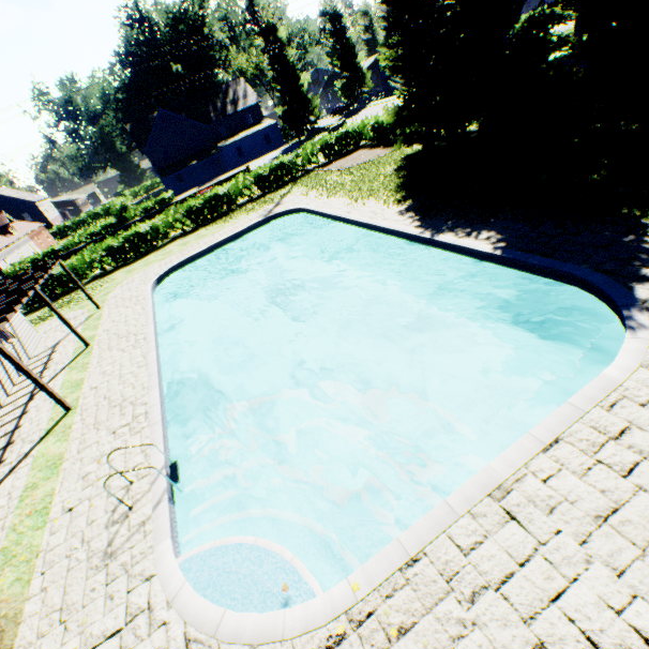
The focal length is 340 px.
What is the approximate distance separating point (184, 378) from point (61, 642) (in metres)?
9.33

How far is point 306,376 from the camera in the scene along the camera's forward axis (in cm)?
1173

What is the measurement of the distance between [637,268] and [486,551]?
6684mm

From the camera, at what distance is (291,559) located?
5020 mm

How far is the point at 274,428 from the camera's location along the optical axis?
9.56 metres

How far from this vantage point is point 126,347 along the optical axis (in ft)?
43.1

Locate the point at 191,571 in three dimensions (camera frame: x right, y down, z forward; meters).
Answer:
(-2.12, 3.93, 5.39)

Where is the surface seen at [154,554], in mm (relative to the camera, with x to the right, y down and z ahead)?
(-2858, 3865, 5701)

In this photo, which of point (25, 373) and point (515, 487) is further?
point (25, 373)

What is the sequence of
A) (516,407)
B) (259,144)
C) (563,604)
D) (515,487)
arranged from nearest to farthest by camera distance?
1. (563,604)
2. (515,487)
3. (516,407)
4. (259,144)

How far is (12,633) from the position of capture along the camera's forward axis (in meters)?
5.50

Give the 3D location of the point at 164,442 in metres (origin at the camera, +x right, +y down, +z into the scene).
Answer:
(-3.84, 2.84, 8.15)

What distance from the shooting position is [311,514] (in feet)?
20.4

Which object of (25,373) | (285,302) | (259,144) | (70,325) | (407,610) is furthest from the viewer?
(259,144)

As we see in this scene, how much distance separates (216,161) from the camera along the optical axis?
58358mm

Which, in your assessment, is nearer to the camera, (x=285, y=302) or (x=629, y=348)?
(x=629, y=348)

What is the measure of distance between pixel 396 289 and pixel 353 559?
1082 centimetres

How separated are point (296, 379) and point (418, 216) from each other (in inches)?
307

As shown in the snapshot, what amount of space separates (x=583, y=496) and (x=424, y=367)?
5.71 meters

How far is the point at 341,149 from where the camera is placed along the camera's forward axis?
98.6ft

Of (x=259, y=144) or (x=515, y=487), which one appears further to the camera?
(x=259, y=144)

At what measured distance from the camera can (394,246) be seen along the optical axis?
13873 mm

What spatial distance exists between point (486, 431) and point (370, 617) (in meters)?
4.80
